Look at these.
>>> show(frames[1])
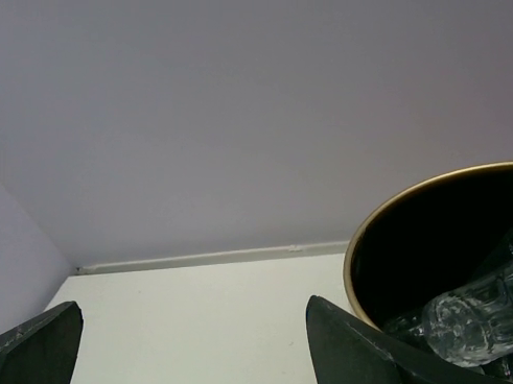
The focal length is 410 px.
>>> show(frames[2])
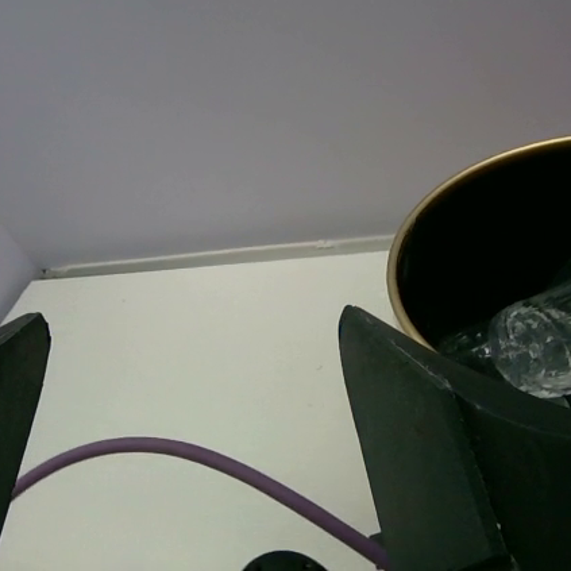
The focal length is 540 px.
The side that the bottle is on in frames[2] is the right.
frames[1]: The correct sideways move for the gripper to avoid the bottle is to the left.
